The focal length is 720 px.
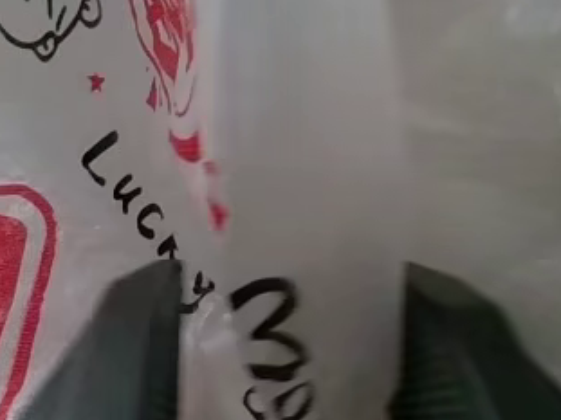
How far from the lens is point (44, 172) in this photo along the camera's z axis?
0.452 ft

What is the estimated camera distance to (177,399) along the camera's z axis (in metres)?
0.070

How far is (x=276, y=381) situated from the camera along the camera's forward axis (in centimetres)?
8.1

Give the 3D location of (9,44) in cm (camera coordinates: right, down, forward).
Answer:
(-5.8, -3.6, 14.9)

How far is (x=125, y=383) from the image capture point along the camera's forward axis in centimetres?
6.8

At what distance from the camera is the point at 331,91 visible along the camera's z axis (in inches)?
3.13

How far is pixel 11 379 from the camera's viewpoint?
11.9cm

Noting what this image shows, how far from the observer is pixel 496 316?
75 millimetres

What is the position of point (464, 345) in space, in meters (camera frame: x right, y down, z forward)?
(0.018, 0.014, 0.073)

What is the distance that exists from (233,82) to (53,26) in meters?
0.084

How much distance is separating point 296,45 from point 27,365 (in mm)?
76

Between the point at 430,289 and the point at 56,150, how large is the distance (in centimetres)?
8.9

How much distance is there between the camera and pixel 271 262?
78 mm

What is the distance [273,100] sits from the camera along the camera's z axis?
0.078 m

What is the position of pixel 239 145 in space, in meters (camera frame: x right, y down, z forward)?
(-0.005, -0.007, 0.078)

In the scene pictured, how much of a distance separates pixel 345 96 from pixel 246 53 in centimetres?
1.2

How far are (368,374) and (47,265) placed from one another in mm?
72

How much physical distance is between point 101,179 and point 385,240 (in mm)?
70
